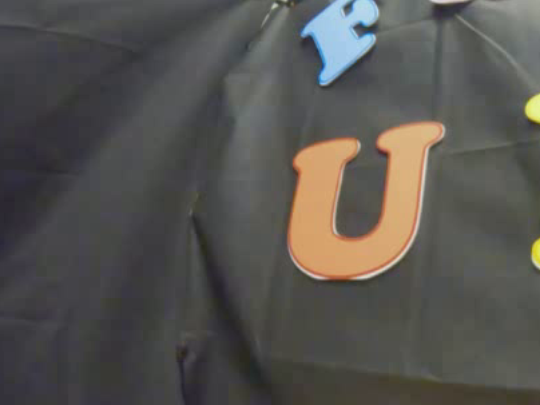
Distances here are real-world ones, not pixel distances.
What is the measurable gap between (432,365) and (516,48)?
0.594 metres

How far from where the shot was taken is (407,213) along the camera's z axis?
620mm

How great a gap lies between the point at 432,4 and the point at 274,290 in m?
0.728

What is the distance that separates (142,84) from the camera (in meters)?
0.974

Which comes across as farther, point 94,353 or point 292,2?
point 292,2

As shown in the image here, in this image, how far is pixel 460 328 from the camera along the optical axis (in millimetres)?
484

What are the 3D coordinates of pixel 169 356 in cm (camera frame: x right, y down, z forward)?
(-23.6, 33.8, 84.3)

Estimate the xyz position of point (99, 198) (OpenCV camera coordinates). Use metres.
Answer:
(-0.372, -0.033, 0.857)

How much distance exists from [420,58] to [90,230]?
732 millimetres

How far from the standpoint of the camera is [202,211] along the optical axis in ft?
3.109

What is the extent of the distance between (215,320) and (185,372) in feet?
0.483

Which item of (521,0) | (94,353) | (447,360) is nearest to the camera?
(447,360)

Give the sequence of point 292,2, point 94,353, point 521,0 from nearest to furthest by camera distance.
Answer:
point 521,0 < point 94,353 < point 292,2

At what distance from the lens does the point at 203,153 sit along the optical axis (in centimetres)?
103.7

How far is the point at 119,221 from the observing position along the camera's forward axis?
87.3 centimetres

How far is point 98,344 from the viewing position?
762 mm

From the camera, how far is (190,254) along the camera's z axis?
917 mm

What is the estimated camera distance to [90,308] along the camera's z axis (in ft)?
2.548

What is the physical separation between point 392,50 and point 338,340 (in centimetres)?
63.9

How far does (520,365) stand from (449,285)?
0.157 m

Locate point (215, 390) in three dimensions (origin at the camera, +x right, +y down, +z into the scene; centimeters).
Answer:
(-13.5, 40.5, 78.8)

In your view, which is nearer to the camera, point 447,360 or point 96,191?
point 447,360

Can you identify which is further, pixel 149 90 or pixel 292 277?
pixel 149 90
